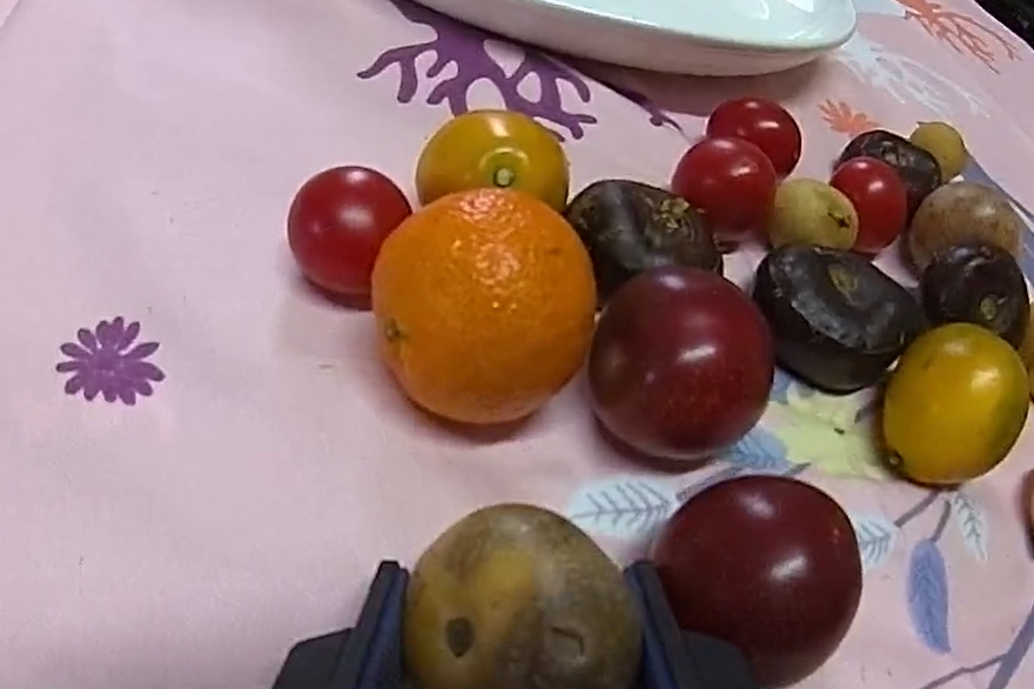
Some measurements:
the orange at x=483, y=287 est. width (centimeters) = 4.2
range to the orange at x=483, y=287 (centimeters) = 12.6
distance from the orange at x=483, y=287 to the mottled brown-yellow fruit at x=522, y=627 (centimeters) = 6.0
